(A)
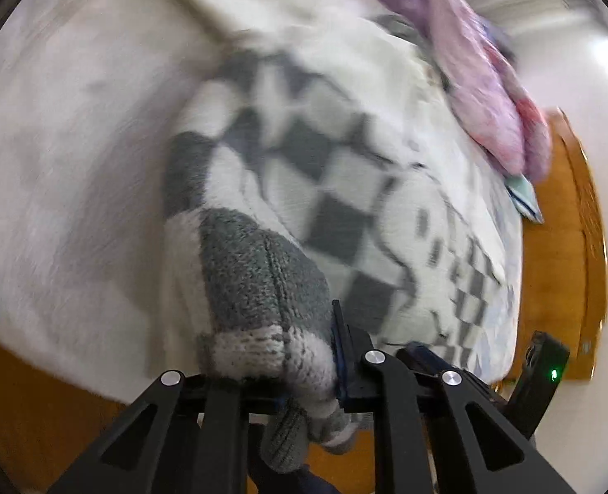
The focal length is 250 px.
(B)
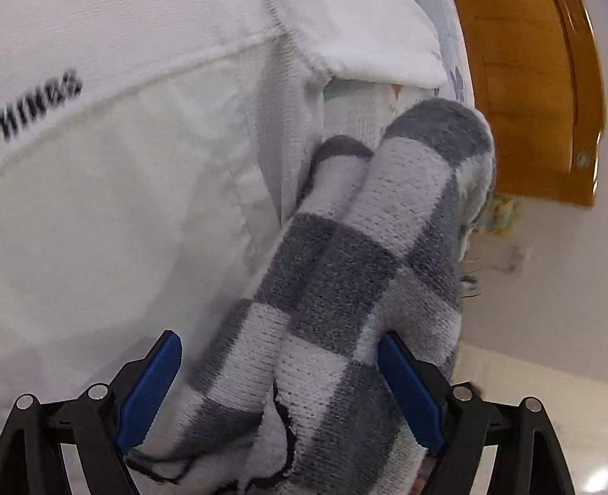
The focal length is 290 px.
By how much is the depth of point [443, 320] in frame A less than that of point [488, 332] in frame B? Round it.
1.13 m.

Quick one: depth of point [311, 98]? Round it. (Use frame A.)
0.17 m.

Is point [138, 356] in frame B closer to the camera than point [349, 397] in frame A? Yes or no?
No.

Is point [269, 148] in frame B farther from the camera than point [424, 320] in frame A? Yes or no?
No.

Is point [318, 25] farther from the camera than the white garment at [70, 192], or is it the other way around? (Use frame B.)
Point [318, 25].

